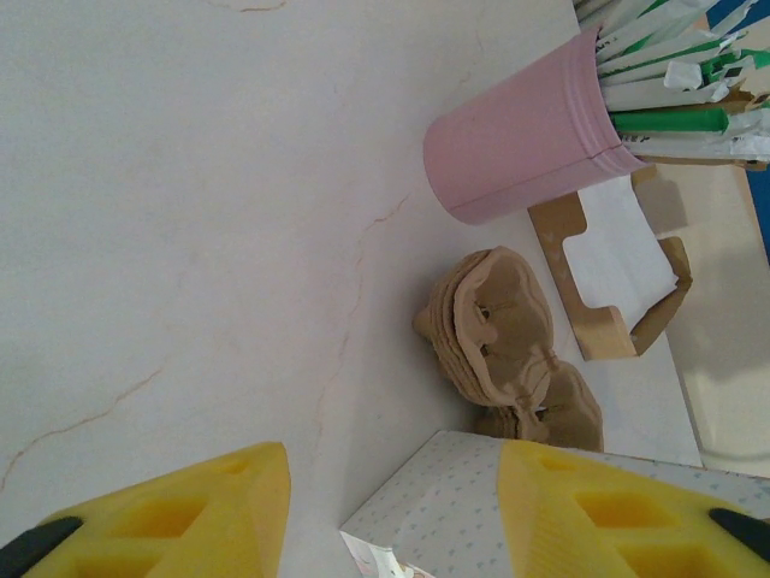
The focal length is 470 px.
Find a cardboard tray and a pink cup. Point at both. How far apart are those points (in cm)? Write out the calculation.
Cardboard tray: pixel (603, 334), depth: about 48.9 cm
Pink cup: pixel (535, 139), depth: about 32.9 cm
Difference across the image: about 19.4 cm
Depth difference = 48.9 - 32.9 = 16.0 cm
Total distance = sqrt(difference across the image^2 + depth difference^2) = sqrt(19.4^2 + 16.0^2) = 25.1 cm
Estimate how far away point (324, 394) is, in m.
0.31
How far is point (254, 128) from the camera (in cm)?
31.1
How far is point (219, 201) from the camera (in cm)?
28.9
